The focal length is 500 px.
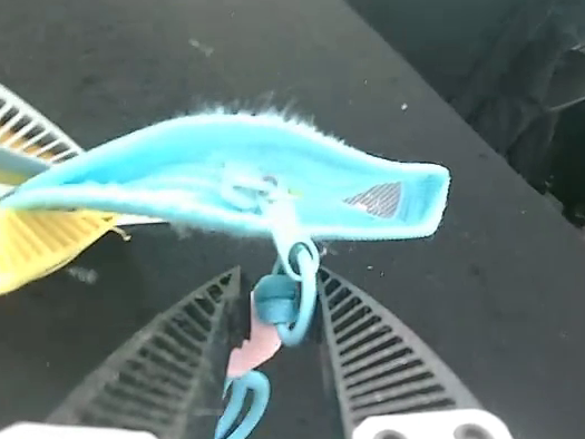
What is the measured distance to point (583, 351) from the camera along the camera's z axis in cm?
36.7

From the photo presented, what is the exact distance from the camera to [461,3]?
62.1 cm

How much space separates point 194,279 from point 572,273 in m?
0.297

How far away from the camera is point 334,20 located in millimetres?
459

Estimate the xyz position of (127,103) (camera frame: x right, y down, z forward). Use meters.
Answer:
(-0.109, -0.077, 0.331)

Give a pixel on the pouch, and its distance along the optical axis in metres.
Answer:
(230, 174), 0.138 metres

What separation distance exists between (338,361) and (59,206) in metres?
0.105

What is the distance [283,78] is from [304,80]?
19mm

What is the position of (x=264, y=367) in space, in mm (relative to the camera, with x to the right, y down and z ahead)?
(-15, 81, 283)

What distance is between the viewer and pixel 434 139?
425mm

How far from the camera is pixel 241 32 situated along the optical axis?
407 millimetres

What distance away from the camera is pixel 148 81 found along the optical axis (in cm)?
34.7

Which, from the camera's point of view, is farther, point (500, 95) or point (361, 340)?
point (500, 95)

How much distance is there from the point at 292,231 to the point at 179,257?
17.3 centimetres

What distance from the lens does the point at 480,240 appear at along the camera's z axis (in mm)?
387

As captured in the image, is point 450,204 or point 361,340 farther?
point 450,204

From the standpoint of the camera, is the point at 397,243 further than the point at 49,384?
Yes

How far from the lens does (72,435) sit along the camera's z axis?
0.076m
